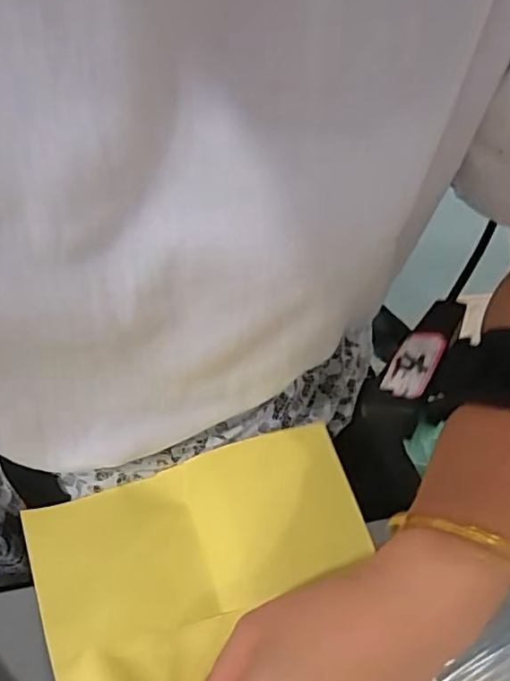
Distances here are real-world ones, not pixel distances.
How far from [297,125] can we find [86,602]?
0.236 m

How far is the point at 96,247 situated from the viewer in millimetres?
220

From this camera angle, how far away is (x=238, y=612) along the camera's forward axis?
289mm

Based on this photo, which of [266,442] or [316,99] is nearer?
[316,99]

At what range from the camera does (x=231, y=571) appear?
30.6 centimetres

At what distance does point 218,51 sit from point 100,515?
238 millimetres

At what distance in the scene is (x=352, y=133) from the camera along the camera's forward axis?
0.209m

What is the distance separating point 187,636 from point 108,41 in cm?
24.9

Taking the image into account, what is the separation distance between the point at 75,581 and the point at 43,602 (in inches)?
0.82

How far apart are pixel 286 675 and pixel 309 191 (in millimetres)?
182

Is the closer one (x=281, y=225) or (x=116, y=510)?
(x=281, y=225)

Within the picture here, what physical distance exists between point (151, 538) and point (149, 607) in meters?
0.043

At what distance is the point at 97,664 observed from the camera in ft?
0.826

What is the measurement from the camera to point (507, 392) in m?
0.271

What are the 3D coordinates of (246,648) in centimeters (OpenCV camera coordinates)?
(-0.4, 13.6, 22.9)

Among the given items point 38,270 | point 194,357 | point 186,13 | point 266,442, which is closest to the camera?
point 186,13

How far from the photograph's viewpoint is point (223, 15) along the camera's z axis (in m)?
0.185

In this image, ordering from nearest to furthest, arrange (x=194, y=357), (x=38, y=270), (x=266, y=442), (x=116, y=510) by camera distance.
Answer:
(x=38, y=270), (x=194, y=357), (x=116, y=510), (x=266, y=442)

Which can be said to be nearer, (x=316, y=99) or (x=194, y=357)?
(x=316, y=99)

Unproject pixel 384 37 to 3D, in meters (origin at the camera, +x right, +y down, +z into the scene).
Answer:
(0.033, -0.077, 0.196)

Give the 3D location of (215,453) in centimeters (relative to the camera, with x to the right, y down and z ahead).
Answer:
(-2.7, 7.5, 35.8)

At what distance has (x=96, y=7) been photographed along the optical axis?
17.0 cm

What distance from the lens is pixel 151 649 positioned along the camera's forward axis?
0.265m
